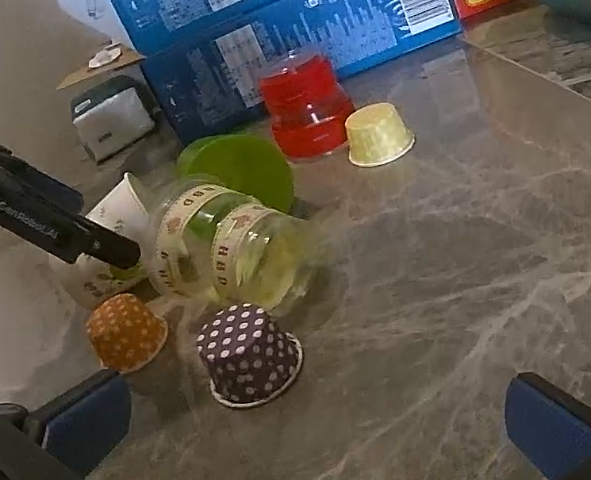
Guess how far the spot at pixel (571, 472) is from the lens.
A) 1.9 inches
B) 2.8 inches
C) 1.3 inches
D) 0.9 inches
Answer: B
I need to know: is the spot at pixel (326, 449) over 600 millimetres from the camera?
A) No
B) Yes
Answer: A
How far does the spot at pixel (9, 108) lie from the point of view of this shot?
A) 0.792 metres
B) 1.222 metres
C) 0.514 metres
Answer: A
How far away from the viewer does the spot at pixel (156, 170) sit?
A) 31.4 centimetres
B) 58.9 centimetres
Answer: B
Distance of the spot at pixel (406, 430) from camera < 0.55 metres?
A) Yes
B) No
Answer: A
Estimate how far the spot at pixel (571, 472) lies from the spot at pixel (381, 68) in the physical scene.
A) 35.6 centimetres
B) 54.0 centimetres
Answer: B
